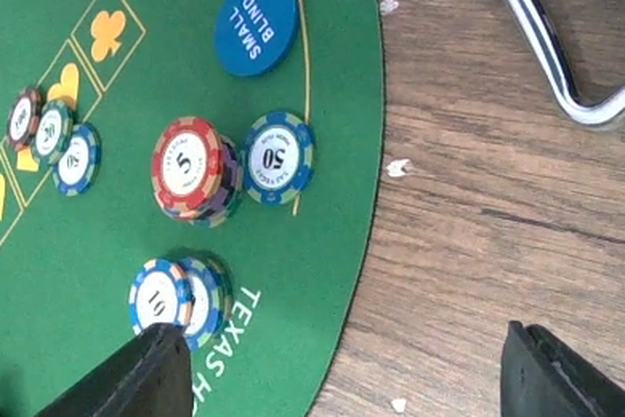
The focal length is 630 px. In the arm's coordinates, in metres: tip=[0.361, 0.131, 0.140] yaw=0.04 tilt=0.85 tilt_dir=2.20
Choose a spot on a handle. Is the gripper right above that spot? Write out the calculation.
Handle: at (604, 116)
Where the gripper would land: (558, 325)
Error right in the image ~ 0.022 m
Error up in the image ~ 0.061 m
Image right, in the arm's axes = (cos(yaw), sin(yaw)) = (cos(0.04), sin(0.04)) = (0.999, 0.040)
Image up, in the arm's axes = (-sin(yaw), cos(yaw)) = (-0.040, 0.999)
Move = error right * image right + error up * image up = 0.022 * (0.999, 0.040) + 0.061 * (-0.040, 0.999) = (0.020, 0.062) m
Target = tip + move = (0.361, 0.131) + (0.020, 0.062) = (0.381, 0.193) m
Distance to move = sqrt(0.020**2 + 0.062**2) = 0.065 m
Lined up (within 0.02 m)? 0.065 >= 0.02, so no
